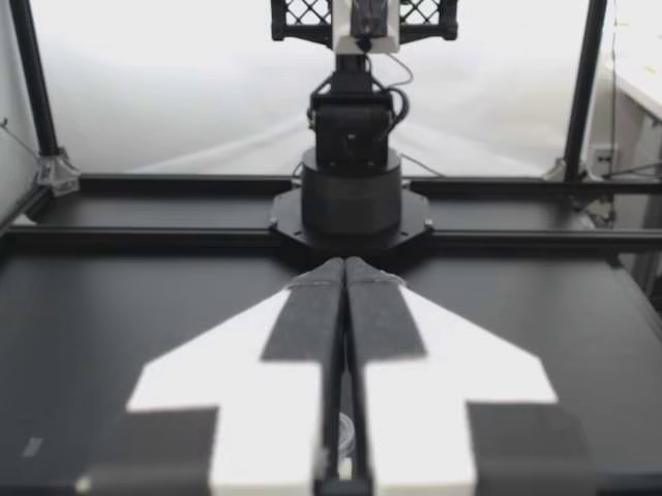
1. Depth comparison between the spot at pixel 92,16 and the spot at pixel 198,275: which is farther?
A. the spot at pixel 92,16 B. the spot at pixel 198,275
A. the spot at pixel 92,16
2. The spot at pixel 450,133 vs the spot at pixel 638,437, which is nearer the lens?
A. the spot at pixel 638,437 B. the spot at pixel 450,133
A. the spot at pixel 638,437
3. need distance the spot at pixel 644,464 to the spot at pixel 358,167
A. 26.6 centimeters B. 17.9 centimeters C. 39.6 centimeters D. 59.0 centimeters
C. 39.6 centimeters
4. Tell me the distance from the viewpoint to the spot at pixel 358,167.
A. 36.8 centimeters B. 71.8 centimeters
B. 71.8 centimeters
